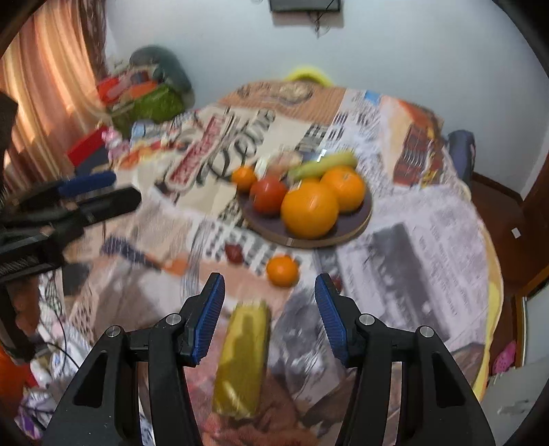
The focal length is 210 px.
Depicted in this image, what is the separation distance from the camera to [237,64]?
1.107m

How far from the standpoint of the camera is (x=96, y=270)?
0.250 m

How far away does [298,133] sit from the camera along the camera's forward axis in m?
0.427

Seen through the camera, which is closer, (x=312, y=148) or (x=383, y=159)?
(x=383, y=159)

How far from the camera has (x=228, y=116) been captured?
492 mm

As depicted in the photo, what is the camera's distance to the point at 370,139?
378mm

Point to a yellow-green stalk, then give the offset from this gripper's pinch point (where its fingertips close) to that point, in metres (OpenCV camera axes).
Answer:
[244, 357], offset (-0.021, 0.070, 0.021)

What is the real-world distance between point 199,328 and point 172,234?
24.0cm

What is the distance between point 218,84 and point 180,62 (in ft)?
1.269

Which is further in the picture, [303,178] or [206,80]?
[206,80]

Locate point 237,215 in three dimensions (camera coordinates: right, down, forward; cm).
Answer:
(-4.3, -1.6, 29.1)

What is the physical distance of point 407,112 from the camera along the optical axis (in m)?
0.402

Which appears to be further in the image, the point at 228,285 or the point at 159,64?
the point at 159,64

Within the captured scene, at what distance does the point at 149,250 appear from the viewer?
0.265m

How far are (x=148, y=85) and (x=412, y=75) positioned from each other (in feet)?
5.704

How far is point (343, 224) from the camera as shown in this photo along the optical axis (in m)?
0.255

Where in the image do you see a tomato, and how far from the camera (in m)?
[268,196], 0.251 m

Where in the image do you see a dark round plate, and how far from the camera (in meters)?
[360, 223], 0.247 meters

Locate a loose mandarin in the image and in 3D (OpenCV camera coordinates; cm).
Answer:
(282, 271), at (1.4, 4.4, 20.7)

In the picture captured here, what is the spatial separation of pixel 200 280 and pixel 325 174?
0.208m

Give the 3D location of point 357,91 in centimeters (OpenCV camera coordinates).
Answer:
(26.8, -40.9, 50.2)
